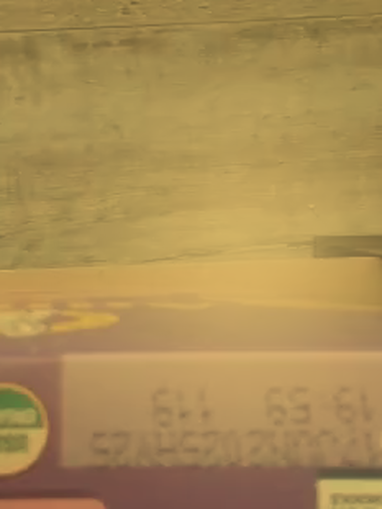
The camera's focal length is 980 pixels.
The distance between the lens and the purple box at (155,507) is 4.2 inches.
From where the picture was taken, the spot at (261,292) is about 12.1 inches away.
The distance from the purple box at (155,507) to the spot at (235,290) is 7.9 inches.
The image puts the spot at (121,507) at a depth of 4.2 inches.
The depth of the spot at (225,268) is 12.2 inches.
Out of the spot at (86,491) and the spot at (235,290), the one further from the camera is the spot at (235,290).
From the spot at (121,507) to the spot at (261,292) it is 7.9 inches.
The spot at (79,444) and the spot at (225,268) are 8.1 inches apart.
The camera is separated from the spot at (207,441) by 4.3 inches.
